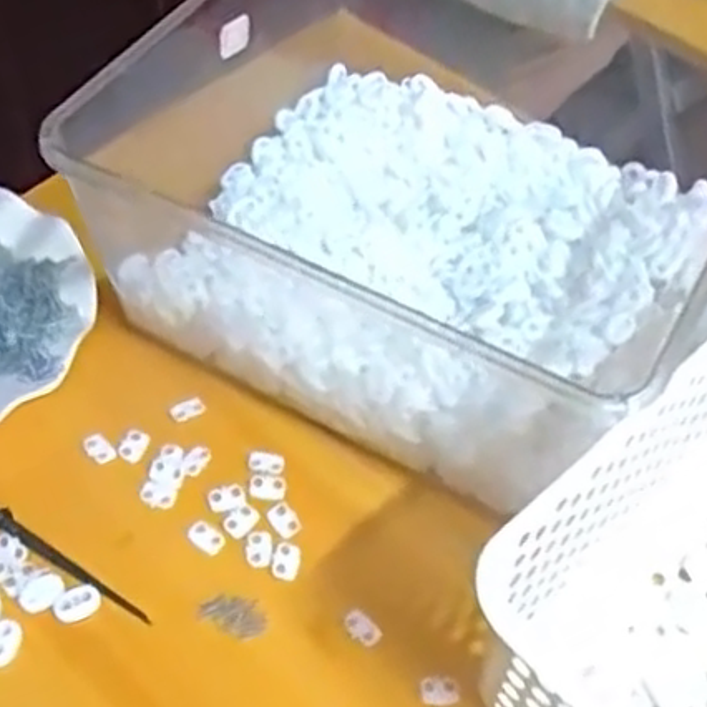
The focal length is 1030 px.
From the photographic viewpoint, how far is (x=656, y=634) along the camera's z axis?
0.493 m

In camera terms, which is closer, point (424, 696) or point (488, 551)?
point (488, 551)

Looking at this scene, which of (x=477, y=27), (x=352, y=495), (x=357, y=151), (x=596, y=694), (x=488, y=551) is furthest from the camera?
(x=477, y=27)

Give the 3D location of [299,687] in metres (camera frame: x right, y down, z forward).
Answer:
(-0.025, 0.154, 0.468)

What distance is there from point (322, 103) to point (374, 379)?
0.750ft

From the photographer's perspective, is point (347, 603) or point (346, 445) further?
point (346, 445)

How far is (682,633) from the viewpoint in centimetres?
49.5

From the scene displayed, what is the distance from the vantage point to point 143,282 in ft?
1.813

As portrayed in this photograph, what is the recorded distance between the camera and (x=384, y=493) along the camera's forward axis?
0.539 metres

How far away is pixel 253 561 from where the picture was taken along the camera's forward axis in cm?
50.2

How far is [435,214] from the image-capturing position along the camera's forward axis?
631 millimetres

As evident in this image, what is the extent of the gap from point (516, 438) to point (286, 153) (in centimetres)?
24.6

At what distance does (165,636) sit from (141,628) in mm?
12

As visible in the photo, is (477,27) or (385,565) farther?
(477,27)

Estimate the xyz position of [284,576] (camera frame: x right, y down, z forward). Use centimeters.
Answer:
(-3.4, 10.9, 49.9)

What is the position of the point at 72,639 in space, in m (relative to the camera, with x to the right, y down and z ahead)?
(-0.132, 0.135, 0.470)

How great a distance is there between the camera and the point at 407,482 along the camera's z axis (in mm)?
544

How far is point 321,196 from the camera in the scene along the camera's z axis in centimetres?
63.1

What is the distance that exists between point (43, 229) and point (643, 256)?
1.141 feet

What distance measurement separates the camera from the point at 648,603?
1.645 ft

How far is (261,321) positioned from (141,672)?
191 millimetres

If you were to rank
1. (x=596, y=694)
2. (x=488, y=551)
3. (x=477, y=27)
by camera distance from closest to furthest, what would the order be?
(x=488, y=551)
(x=596, y=694)
(x=477, y=27)

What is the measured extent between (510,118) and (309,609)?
1.141ft
